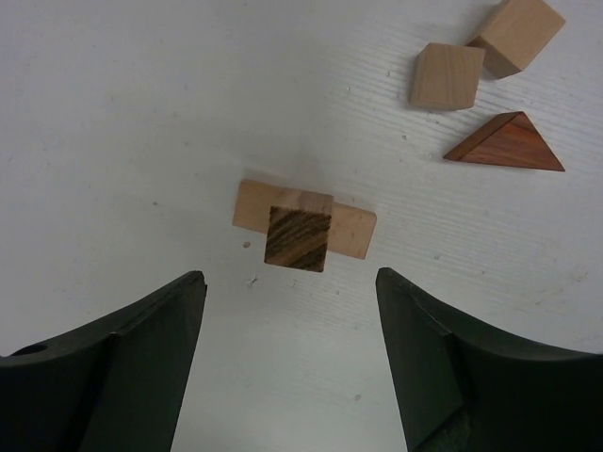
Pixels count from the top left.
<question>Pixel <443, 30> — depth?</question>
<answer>0.215 metres</answer>
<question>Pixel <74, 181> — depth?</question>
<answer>0.263 metres</answer>
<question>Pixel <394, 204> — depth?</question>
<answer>0.244 metres</answer>
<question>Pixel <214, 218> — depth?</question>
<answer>0.259 metres</answer>
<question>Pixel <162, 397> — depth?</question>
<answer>0.103 metres</answer>
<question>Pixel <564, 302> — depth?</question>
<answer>0.248 metres</answer>
